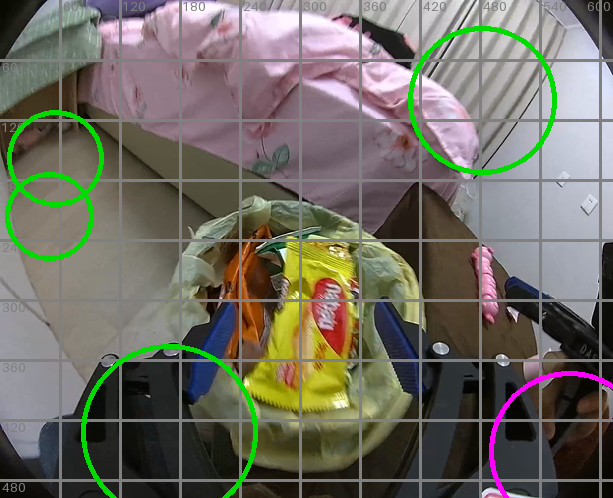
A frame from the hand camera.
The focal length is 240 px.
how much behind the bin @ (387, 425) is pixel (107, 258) 423 mm.
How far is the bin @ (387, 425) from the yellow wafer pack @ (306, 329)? 107 mm.
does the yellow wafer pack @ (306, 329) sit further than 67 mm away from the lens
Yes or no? Yes.
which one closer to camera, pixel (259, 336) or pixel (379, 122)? Pixel (259, 336).
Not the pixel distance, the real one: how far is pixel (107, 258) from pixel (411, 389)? 830 mm.
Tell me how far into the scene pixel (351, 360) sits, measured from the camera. 167 mm.
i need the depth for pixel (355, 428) 132 mm.
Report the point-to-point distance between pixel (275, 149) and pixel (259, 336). 451 mm.
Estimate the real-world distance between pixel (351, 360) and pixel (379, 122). 407 mm.
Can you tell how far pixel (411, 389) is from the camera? 65 mm.
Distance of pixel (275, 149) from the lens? 509 mm.
